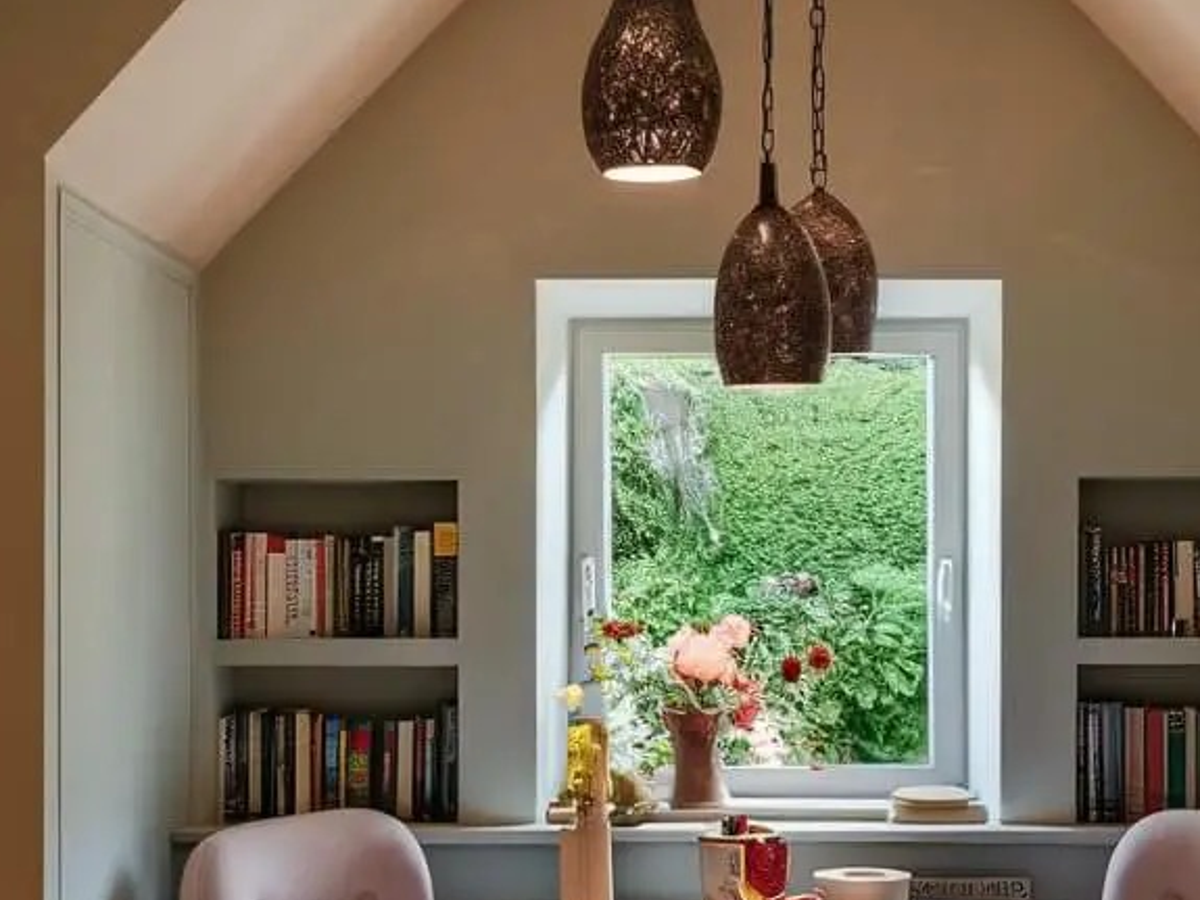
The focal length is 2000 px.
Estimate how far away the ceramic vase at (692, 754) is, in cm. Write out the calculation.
Endpoints: (694, 709), (699, 810)
Real size ≈ 18.9 cm
Size in the image = √((699 − 694)² + (810 − 709)²) = 101 px
Depth = focal length × real size ÷ size in the image = 2000 × 18.9 ÷ 101 = 374.3 cm
